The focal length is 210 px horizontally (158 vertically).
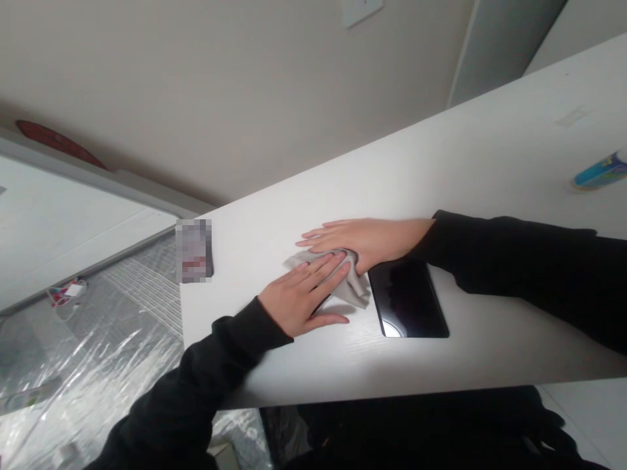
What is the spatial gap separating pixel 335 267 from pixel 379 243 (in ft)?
0.25

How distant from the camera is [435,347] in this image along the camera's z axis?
23.3cm

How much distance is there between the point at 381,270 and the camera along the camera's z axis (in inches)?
22.46

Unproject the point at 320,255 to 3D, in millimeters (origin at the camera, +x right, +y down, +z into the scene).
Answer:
(11, 40, 307)

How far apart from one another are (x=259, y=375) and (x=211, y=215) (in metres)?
0.38

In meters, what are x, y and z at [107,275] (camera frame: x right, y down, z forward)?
(-0.864, 0.227, 0.856)

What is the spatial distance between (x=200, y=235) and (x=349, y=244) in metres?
0.31

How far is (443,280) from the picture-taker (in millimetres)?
246

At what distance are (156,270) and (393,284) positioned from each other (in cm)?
80.8

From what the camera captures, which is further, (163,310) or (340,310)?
(163,310)

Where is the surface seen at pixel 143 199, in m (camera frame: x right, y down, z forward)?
(-0.485, -0.133, 0.589)

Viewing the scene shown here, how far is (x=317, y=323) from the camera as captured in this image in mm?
258

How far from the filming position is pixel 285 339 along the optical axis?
0.906 feet

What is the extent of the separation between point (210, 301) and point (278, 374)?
7.88 inches

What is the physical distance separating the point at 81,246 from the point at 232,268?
742mm

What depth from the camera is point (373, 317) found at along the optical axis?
263mm

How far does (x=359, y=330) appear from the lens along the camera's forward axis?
25.9 cm

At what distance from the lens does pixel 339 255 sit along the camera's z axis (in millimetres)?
294

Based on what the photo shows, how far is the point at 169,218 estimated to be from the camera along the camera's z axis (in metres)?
0.65
